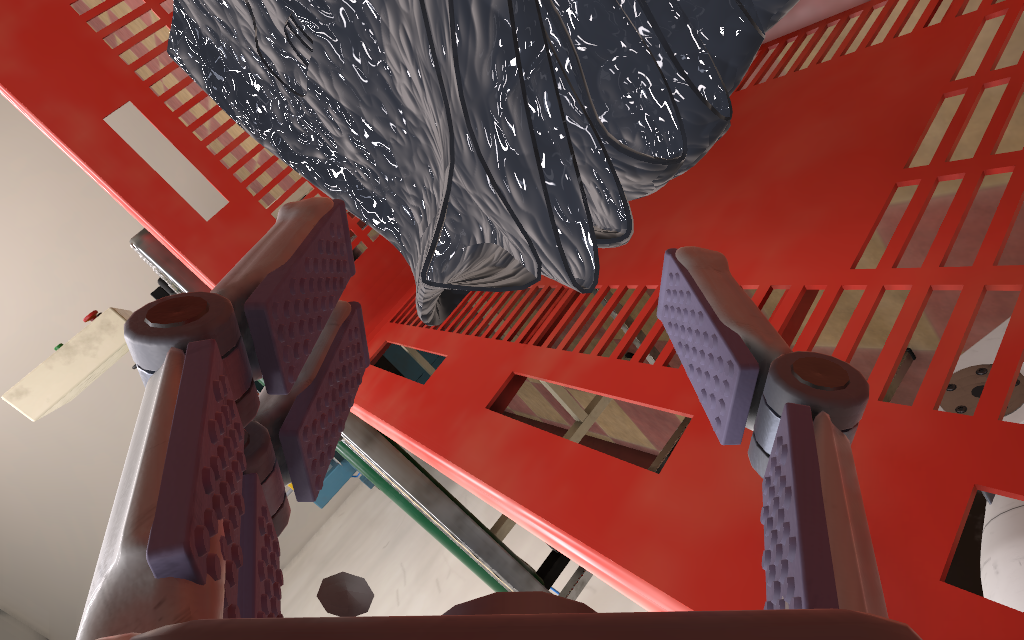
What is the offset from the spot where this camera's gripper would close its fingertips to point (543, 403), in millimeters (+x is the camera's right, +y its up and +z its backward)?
(158, -418, -2883)

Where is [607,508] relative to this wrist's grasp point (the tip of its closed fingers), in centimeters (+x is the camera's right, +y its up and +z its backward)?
(3.0, -6.0, -5.5)

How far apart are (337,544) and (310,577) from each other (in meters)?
0.243

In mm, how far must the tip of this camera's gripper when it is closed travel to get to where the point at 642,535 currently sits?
83

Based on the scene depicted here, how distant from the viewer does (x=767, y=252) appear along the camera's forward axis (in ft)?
0.723

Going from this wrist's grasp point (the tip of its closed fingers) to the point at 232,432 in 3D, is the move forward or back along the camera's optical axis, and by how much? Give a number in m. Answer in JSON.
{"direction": "back", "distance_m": 0.050}

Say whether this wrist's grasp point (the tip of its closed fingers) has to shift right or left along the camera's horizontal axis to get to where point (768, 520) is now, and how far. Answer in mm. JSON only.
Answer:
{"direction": "right", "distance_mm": 38}

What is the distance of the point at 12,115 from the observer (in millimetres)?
3540

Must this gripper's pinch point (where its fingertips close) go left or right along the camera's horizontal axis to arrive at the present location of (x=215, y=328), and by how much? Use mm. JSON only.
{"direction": "left", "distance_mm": 42}

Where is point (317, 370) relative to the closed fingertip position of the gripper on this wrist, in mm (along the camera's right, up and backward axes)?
(-39, -11, 10)

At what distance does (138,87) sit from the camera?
1.399ft

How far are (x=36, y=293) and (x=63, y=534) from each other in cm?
145.5

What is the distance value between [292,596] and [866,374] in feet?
12.013

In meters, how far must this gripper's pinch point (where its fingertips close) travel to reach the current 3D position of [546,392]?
2.736

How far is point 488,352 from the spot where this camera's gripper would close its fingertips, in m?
0.189

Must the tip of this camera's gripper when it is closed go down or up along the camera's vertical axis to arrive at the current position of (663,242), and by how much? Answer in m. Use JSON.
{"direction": "up", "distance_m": 0.034}

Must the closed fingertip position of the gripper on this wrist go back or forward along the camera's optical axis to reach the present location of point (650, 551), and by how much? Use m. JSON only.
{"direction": "forward", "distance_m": 0.034}

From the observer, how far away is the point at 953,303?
38.43 inches

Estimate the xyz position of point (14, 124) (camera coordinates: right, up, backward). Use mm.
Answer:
(-2918, 1147, -3544)

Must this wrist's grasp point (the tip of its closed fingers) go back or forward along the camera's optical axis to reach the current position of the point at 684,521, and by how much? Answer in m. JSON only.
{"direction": "forward", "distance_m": 0.033}
